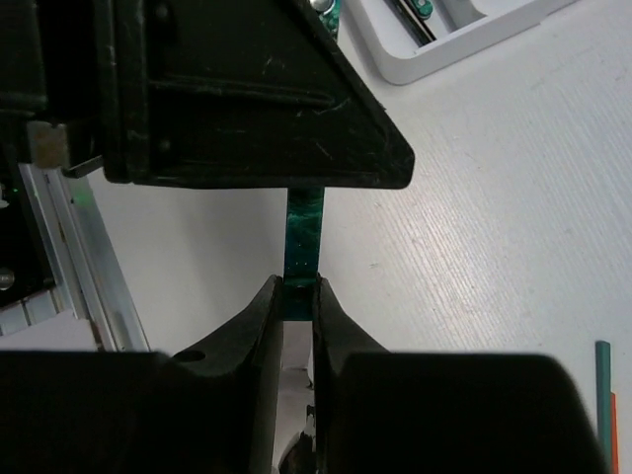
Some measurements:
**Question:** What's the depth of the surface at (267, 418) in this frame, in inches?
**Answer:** Depth: 3.6 inches.

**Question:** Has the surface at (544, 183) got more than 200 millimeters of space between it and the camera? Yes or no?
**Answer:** Yes.

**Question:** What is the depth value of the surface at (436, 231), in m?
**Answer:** Close to 0.309 meters.

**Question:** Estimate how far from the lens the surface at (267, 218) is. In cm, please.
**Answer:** That's 32.7 centimeters.

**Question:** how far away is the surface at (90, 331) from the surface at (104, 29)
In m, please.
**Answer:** It's about 0.328 meters.

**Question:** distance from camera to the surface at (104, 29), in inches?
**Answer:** It's roughly 3.0 inches from the lens.

